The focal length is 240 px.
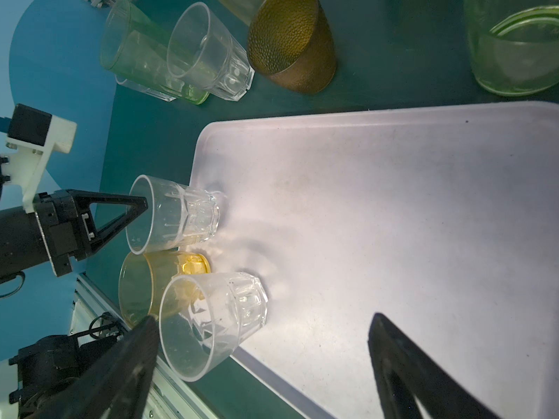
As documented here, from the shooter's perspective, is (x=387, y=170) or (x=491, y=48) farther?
(x=387, y=170)

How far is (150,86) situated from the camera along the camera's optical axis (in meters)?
0.308

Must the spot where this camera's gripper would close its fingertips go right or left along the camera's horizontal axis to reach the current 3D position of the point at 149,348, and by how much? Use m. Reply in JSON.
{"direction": "left", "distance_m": 0.041}

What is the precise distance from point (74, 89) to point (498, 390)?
2.756ft

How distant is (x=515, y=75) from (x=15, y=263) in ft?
1.337

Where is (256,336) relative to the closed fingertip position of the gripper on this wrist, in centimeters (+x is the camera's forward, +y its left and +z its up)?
(18.5, 2.0, -9.2)

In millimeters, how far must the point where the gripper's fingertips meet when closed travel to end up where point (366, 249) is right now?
155

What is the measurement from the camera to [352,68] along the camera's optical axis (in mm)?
246

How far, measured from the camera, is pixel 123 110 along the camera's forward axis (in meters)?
0.545

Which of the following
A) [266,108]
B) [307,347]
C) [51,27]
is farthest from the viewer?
[51,27]

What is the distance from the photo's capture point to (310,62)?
0.201 m

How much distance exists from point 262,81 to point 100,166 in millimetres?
547

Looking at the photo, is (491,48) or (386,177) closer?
(491,48)

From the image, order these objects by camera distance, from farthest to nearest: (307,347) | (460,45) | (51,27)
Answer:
(51,27) > (307,347) > (460,45)

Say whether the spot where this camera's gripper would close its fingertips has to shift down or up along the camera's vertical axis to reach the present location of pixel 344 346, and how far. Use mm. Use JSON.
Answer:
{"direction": "down", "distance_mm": 70}

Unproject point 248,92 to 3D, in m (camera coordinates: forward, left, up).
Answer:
(0.322, 0.045, 0.155)

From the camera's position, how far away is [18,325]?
527 millimetres

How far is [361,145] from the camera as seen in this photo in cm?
23.4

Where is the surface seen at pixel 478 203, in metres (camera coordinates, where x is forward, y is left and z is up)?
(0.188, -0.145, 0.005)

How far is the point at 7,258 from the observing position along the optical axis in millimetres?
188

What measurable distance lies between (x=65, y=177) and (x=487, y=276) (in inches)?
30.81

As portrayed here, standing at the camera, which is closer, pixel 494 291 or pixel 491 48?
pixel 491 48

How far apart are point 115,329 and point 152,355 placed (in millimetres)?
483

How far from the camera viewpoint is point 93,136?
1.868 ft

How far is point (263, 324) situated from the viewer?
27.3 cm

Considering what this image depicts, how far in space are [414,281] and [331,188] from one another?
102mm

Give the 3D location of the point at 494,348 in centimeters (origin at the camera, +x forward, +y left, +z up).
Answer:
(17.9, -14.4, -8.8)
